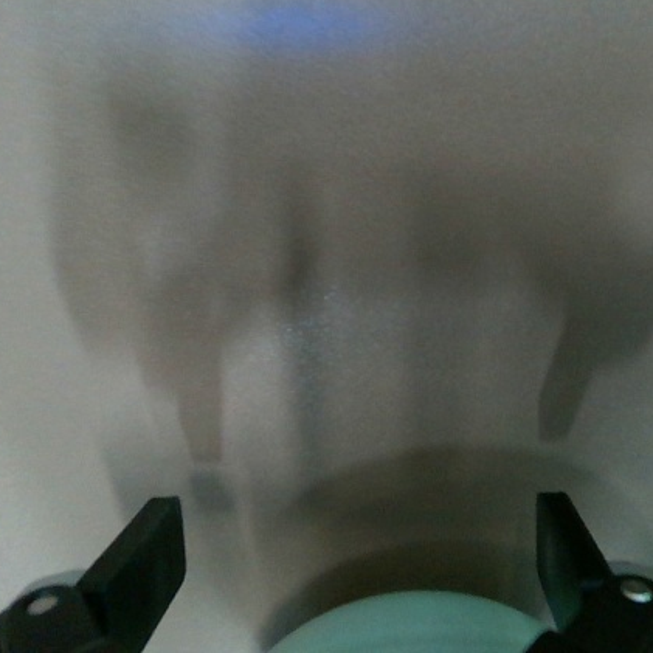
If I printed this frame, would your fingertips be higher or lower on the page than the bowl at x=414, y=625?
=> Higher
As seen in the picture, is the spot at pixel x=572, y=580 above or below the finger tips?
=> Below
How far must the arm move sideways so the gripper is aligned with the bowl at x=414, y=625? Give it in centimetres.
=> Right: 1.4 centimetres
